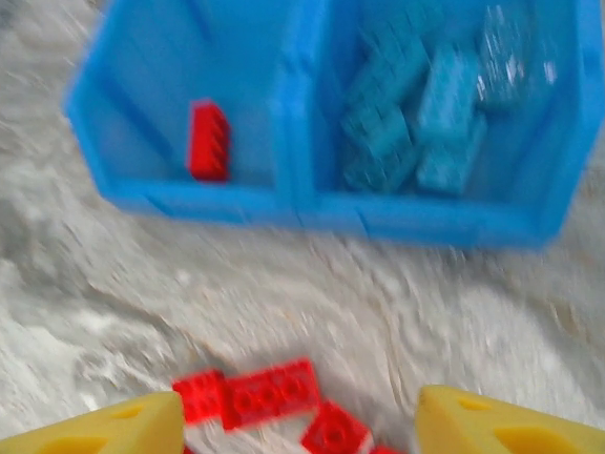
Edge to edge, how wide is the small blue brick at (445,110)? 33 mm.
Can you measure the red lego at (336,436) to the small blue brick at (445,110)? 223 mm.
